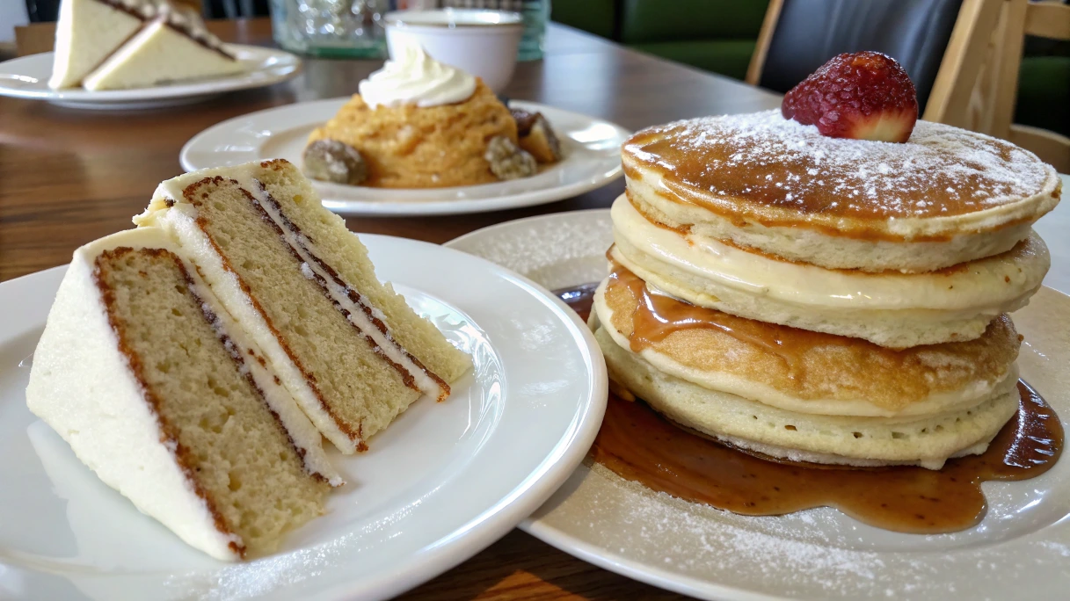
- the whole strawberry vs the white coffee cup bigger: The white coffee cup
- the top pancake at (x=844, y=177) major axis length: 0.12 metres
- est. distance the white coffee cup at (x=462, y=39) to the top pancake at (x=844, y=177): 0.33 metres
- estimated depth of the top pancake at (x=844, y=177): 0.26 metres
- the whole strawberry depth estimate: 0.28 metres
